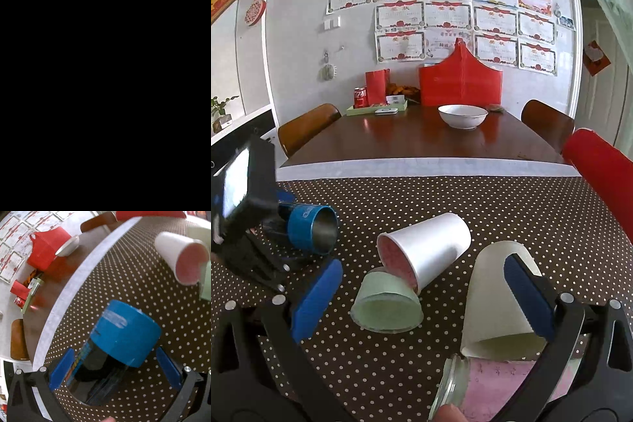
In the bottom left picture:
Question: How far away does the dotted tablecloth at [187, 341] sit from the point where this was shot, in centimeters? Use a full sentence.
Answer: The dotted tablecloth at [187, 341] has a depth from the camera of 8.8 centimetres.

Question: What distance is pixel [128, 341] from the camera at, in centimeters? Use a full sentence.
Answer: The distance from the camera to pixel [128, 341] comes out to 7.5 centimetres.

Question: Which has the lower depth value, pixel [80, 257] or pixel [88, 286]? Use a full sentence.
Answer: From the camera's viewpoint, the closer of pixel [80, 257] and pixel [88, 286] is pixel [88, 286].

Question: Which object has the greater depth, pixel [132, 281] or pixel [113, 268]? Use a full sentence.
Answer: Of the two, pixel [132, 281] and pixel [113, 268], the farther is pixel [113, 268].

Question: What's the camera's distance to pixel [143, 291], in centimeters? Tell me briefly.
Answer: The depth of pixel [143, 291] is 14.3 centimetres.

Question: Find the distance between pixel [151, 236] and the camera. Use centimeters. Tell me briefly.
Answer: The range from the camera to pixel [151, 236] is 18.3 centimetres.

